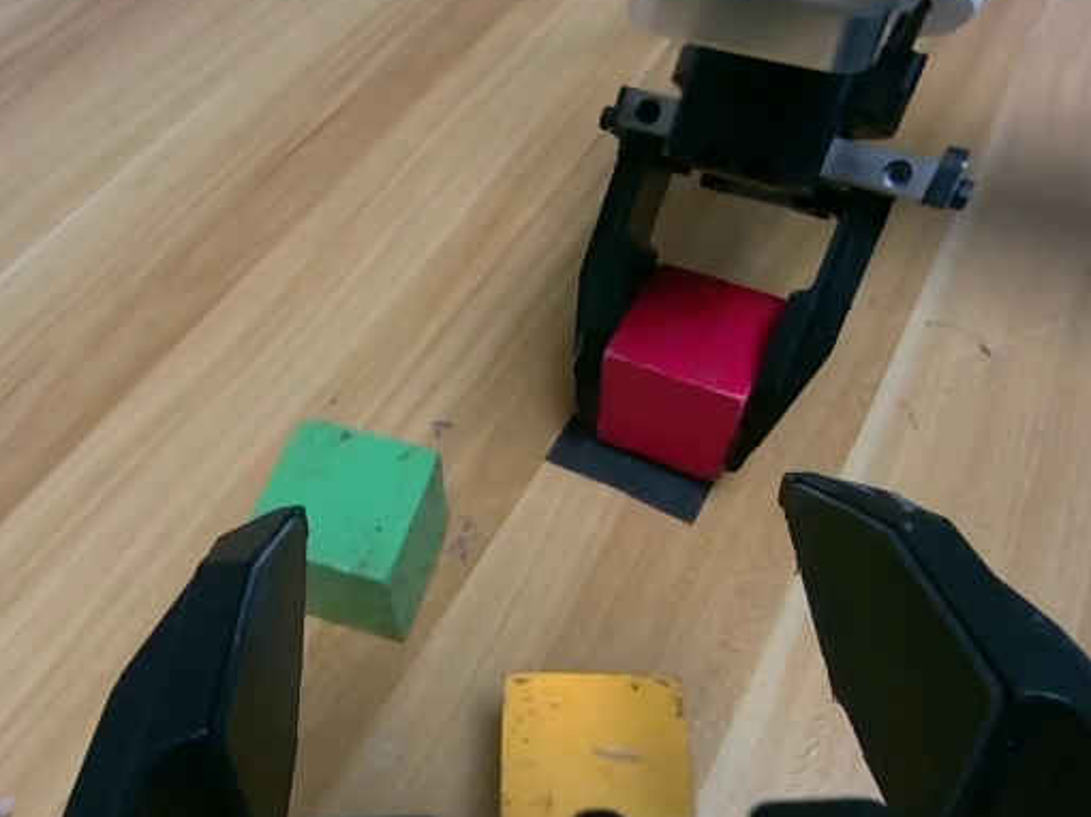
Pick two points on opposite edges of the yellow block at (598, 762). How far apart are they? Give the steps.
Physical size ≈ 4.1 cm
Edges: (499, 762), (692, 762)
Size in the image = 692 - 499 = 193 px
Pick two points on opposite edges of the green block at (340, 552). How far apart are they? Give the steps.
Physical size ≈ 5.4 cm
Edges: (321, 619), (376, 434)
Size in the image = √((376 - 321)² + (619 - 434)²) = 193 px
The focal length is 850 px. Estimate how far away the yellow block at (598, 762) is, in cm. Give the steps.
Depth = focal length · physical size / size in the image = 850 · 4.1 / 193 = 18.1 cm
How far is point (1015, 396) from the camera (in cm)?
27.0
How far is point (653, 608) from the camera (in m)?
0.238
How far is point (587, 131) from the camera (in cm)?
35.2
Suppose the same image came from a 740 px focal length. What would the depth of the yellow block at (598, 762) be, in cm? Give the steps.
Depth = focal length · physical size / size in the image = 740 · 4.1 / 193 = 15.7 cm
